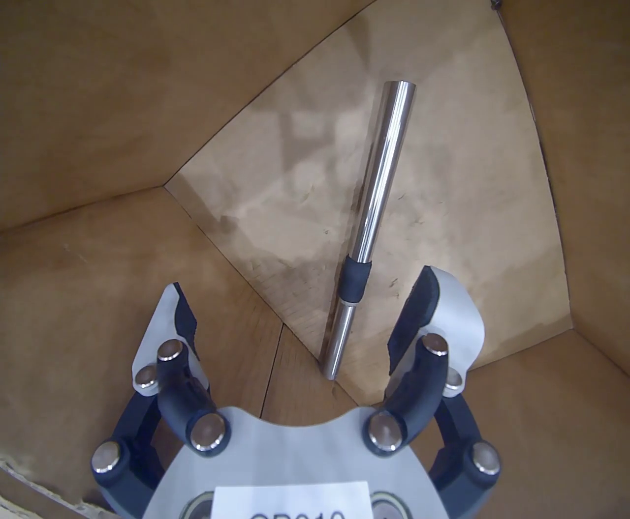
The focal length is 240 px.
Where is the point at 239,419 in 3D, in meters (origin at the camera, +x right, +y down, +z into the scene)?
(-0.018, 0.043, 0.066)

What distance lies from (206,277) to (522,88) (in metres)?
0.243

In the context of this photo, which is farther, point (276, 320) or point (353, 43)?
point (276, 320)

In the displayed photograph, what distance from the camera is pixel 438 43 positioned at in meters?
0.127

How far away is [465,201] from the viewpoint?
16.7 cm

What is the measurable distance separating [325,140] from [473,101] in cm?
9.6

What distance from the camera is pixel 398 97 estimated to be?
0.436ft

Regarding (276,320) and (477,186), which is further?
(276,320)

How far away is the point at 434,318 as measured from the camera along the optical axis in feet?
0.279

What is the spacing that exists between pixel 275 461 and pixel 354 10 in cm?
20.4

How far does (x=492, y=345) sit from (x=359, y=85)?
25.7 cm

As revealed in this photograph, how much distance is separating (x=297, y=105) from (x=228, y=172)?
0.214 ft

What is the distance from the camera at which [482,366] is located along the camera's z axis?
0.797ft

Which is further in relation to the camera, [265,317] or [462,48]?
[265,317]

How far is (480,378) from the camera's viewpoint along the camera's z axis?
236 mm

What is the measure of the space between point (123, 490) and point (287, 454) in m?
0.048

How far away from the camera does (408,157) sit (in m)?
0.157

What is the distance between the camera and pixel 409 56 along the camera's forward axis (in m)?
0.132

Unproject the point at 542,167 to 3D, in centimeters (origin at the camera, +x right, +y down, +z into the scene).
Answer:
(16.4, -6.6, 15.2)

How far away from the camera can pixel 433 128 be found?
0.486 ft

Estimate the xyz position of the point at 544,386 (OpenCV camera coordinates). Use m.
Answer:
(0.217, 0.112, 0.200)
